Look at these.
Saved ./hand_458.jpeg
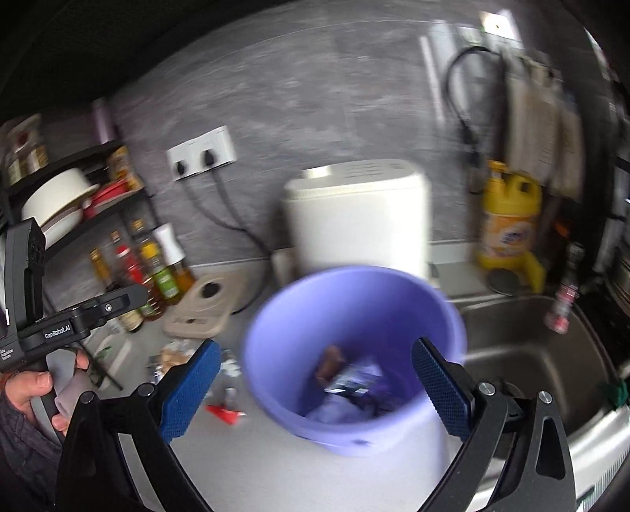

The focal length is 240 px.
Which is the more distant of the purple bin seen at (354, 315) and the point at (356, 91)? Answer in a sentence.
Between the point at (356, 91) and the purple bin seen at (354, 315), the one that lies farther from the camera is the point at (356, 91).
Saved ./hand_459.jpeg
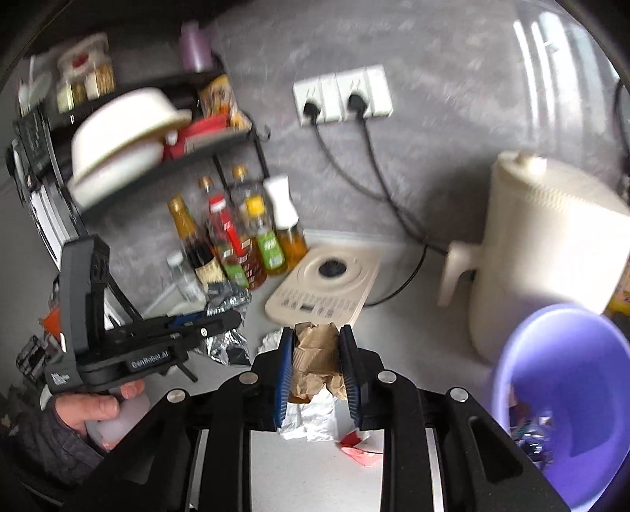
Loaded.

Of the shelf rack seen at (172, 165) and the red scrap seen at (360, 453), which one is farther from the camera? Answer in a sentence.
As for the red scrap seen at (360, 453) and the shelf rack seen at (172, 165), the farther away is the shelf rack.
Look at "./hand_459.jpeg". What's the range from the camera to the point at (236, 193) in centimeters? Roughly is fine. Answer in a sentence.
The camera sees the point at (236, 193) at a depth of 52 cm.
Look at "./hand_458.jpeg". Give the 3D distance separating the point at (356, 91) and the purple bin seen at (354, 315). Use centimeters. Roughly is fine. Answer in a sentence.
The real-world distance between the point at (356, 91) and the purple bin seen at (354, 315) is approximately 40 cm.
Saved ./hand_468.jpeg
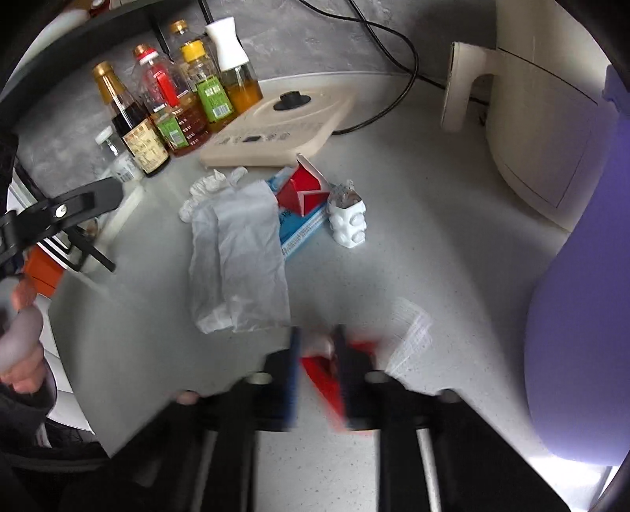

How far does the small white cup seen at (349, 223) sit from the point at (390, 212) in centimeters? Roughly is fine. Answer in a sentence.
Measured in 3D, the distance from the point at (390, 212) to the small white cup seen at (349, 223) is 5 cm.
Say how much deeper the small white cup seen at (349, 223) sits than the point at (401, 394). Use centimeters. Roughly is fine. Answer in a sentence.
With the point at (401, 394) set to zero depth, the small white cup seen at (349, 223) sits at 9 cm.
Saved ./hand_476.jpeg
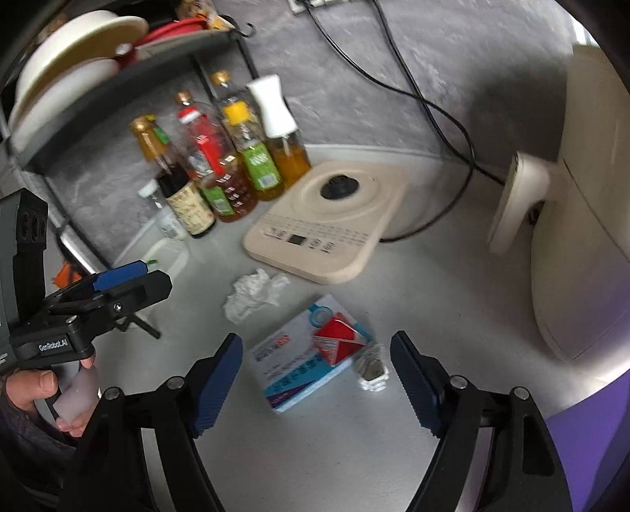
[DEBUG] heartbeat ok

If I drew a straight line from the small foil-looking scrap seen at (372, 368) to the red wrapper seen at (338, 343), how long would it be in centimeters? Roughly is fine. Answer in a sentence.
The segment joining the small foil-looking scrap seen at (372, 368) and the red wrapper seen at (338, 343) has a length of 4 cm.
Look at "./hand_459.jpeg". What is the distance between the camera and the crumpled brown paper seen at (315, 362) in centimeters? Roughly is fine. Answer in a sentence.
In camera coordinates, the crumpled brown paper seen at (315, 362) has a depth of 11 cm.
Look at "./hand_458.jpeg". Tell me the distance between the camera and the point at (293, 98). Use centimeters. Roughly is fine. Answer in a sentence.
The estimated depth of the point at (293, 98) from the camera is 39 cm.
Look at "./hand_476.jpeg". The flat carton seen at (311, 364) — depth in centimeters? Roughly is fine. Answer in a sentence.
The camera is separated from the flat carton seen at (311, 364) by 19 cm.
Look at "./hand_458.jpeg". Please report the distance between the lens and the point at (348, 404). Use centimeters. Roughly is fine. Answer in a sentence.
The point at (348, 404) lies at roughly 23 cm from the camera.
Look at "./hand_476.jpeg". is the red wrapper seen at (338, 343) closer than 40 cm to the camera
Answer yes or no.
Yes
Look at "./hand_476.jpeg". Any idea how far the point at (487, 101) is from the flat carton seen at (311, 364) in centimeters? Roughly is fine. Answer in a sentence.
distance from the point at (487, 101) to the flat carton seen at (311, 364) is roughly 35 cm
